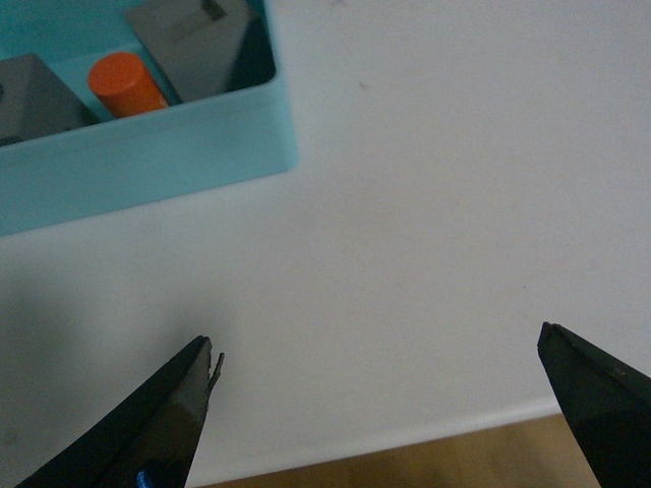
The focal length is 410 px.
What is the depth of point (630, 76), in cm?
34.9
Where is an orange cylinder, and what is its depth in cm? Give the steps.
Location: (120, 80)
Edge pixels: (102, 102), (149, 73)
Span in the image = √((149 − 102)² + (102 − 73)²) = 55 px
Physical span ≈ 4.3 cm
Distance = focal length × physical span / span in the image = 410 × 4.3 / 55 = 32.1 cm
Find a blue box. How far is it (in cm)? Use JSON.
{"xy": [234, 136], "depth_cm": 29.6}
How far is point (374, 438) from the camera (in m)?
0.261
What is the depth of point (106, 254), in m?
0.343
